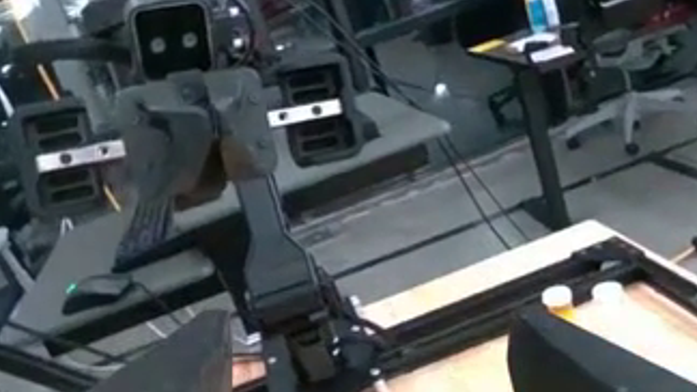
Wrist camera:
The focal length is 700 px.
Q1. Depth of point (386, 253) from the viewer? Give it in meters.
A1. Roughly 3.202 meters from the viewpoint.

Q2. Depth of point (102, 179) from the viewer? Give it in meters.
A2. Roughly 0.357 meters from the viewpoint.

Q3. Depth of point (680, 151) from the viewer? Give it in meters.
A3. Roughly 3.292 meters from the viewpoint.

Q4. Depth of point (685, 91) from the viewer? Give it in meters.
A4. Roughly 3.860 meters from the viewpoint.

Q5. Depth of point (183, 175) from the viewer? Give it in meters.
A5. Roughly 0.371 meters from the viewpoint.

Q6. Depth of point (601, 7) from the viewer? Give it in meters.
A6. Roughly 2.329 meters from the viewpoint.

